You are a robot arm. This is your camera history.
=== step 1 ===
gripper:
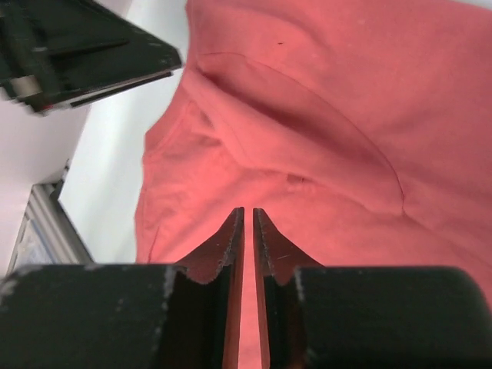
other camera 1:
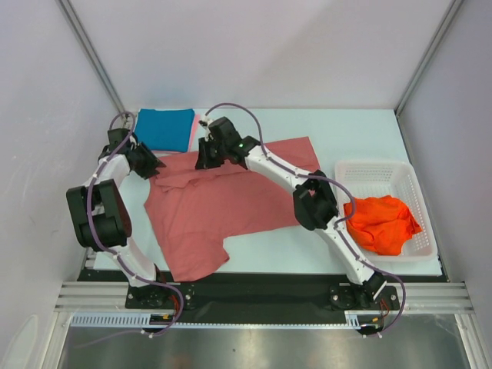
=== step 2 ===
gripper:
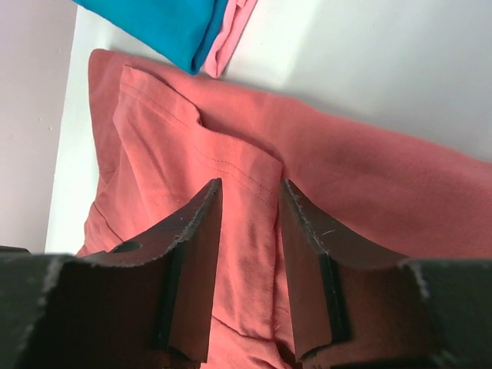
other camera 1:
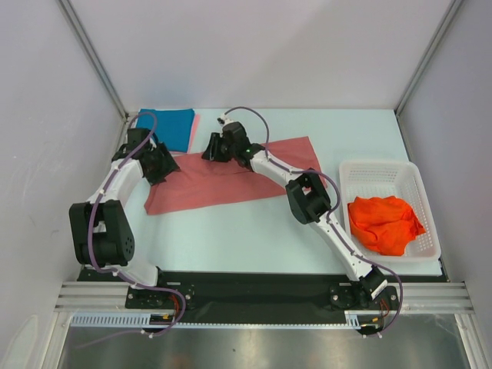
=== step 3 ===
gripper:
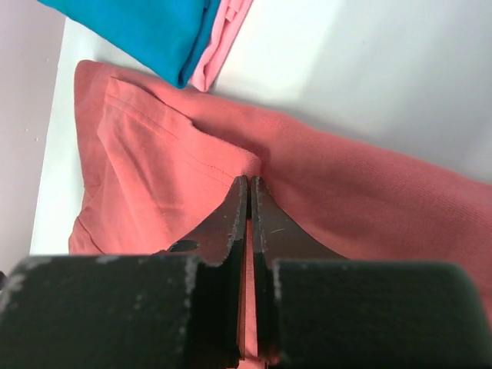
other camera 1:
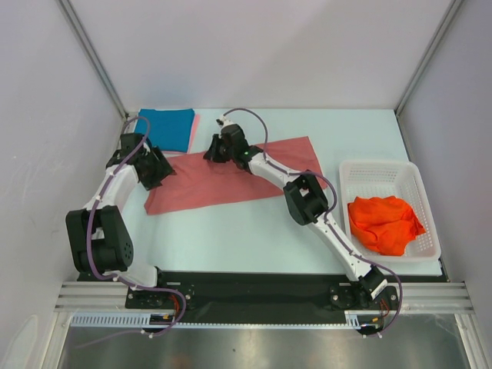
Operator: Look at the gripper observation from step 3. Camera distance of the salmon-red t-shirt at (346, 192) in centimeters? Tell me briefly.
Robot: 14.6 cm or so.
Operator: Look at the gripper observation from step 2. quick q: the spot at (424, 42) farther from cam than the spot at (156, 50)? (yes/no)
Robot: No.
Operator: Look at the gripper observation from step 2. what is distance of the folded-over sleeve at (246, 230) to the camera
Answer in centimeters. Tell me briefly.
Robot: About 17.7 cm.
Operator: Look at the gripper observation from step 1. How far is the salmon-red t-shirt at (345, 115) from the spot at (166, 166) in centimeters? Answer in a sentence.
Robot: It comes to 21.5 cm.
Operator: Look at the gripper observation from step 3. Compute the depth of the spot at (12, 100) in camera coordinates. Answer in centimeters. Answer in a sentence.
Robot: The spot at (12, 100) sits about 38.5 cm away.
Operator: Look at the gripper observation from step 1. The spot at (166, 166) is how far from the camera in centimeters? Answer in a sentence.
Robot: Its depth is about 34.7 cm.
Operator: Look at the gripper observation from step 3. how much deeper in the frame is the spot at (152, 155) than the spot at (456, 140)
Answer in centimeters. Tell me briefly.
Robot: Roughly 10.1 cm farther from the camera.
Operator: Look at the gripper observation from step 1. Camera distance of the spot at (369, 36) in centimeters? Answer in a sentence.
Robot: That's 21.0 cm.
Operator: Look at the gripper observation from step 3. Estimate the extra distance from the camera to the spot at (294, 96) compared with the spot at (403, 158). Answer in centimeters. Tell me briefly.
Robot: by 2.6 cm
